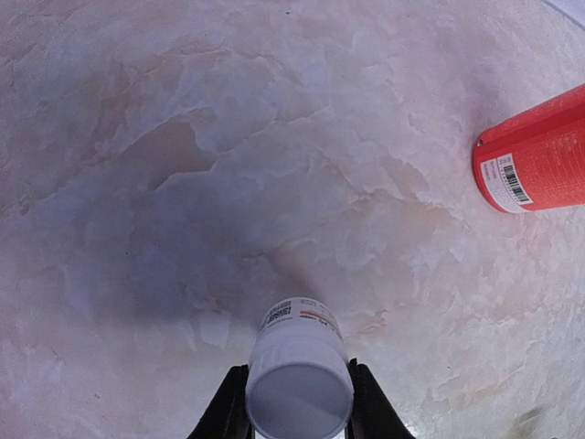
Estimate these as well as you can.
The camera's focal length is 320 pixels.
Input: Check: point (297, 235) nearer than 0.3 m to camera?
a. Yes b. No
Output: a
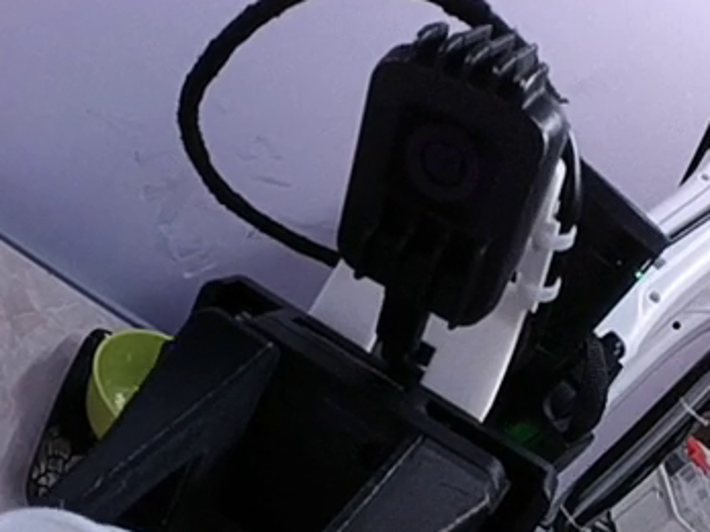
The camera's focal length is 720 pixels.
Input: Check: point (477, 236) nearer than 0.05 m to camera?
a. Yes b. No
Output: b
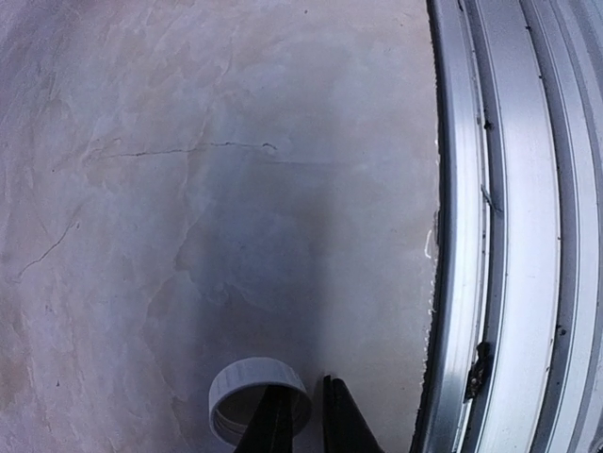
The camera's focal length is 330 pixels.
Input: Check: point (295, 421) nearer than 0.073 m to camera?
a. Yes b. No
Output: b
